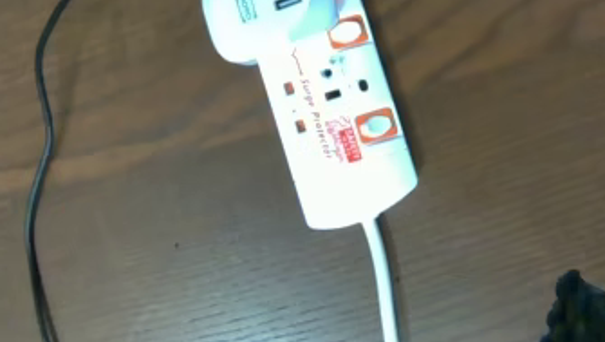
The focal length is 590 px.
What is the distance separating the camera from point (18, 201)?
1.270 ft

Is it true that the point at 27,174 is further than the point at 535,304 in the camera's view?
Yes

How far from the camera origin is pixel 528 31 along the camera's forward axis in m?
0.34

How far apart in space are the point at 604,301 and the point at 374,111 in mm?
245

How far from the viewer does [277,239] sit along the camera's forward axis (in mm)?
363

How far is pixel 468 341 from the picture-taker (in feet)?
1.16

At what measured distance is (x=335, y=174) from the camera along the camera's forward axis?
0.33 meters

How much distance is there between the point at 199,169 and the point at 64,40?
12.8 cm

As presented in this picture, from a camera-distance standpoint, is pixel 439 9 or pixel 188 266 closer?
pixel 439 9

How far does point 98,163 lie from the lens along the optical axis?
377 millimetres

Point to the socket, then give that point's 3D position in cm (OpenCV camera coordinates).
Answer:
(311, 64), at (0.4, -6.0, 32.8)

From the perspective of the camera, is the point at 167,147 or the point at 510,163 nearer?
the point at 510,163

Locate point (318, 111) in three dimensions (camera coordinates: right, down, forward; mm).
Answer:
(8, -34, 330)

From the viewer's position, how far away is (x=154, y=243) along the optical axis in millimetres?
375

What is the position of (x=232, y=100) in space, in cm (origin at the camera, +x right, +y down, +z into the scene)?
(-4.4, -4.4, 36.2)

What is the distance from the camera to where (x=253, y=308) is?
0.37 metres

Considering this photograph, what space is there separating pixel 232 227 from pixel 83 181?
4.16 inches

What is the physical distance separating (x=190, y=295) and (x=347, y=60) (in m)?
0.18
